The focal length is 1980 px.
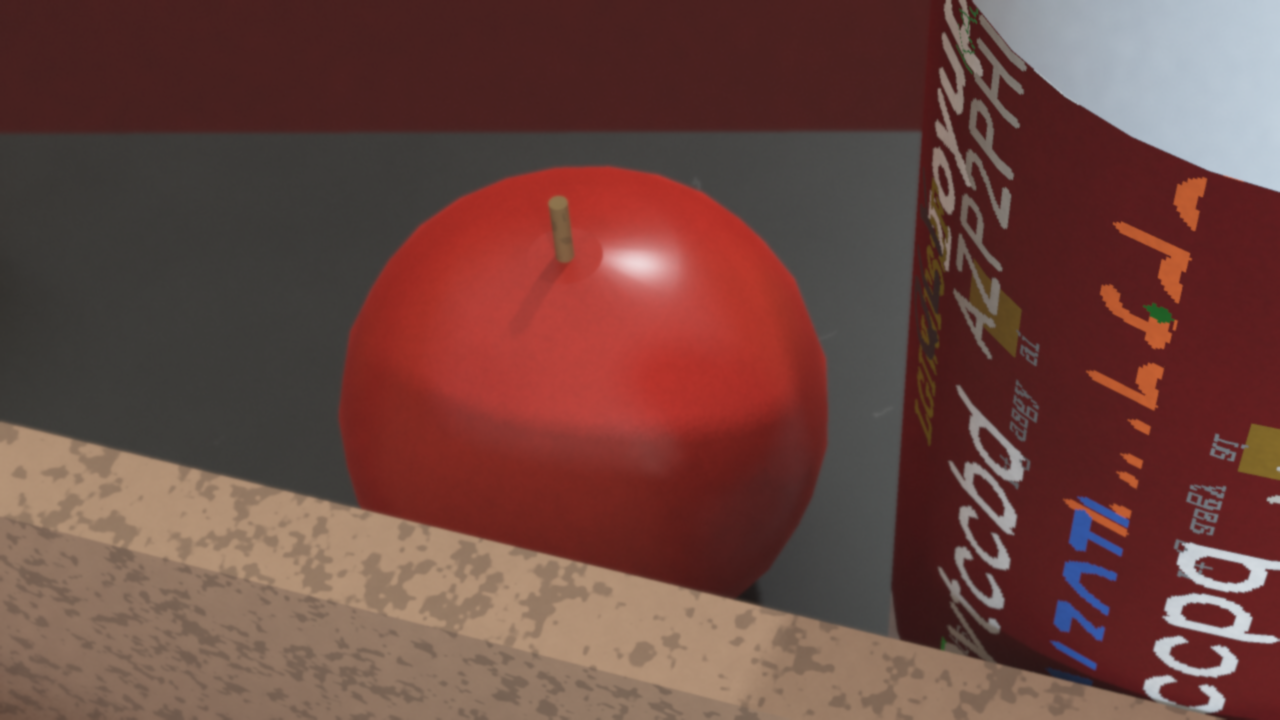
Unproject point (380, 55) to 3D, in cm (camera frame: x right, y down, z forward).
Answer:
(-9.4, -11.1, 72.1)

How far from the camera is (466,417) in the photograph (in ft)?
0.848

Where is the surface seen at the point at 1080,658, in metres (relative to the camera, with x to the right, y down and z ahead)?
(0.047, 0.032, 0.209)

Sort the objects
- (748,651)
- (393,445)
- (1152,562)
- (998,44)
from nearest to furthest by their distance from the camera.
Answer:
(998,44), (1152,562), (748,651), (393,445)

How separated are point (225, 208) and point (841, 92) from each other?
0.391 meters

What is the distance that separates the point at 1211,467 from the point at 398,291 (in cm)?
12.9

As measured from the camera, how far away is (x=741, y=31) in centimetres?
70.2

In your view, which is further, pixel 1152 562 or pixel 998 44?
pixel 1152 562

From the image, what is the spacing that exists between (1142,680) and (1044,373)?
0.043 metres

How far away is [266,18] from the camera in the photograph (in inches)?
27.95

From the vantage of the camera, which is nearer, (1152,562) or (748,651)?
(1152,562)

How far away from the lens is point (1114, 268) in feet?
0.543

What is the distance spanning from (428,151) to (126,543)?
15.8cm

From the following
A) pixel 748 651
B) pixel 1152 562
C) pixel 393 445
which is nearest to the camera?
pixel 1152 562

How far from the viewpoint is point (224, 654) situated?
0.790ft

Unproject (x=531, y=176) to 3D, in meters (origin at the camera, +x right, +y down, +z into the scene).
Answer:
(-0.015, -0.026, 0.282)

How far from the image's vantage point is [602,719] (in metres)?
0.222

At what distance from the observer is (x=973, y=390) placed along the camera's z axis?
196mm

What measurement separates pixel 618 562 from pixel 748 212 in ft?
0.369

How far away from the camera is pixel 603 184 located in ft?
0.908

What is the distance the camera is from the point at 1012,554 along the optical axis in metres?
0.206

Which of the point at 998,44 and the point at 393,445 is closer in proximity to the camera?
the point at 998,44
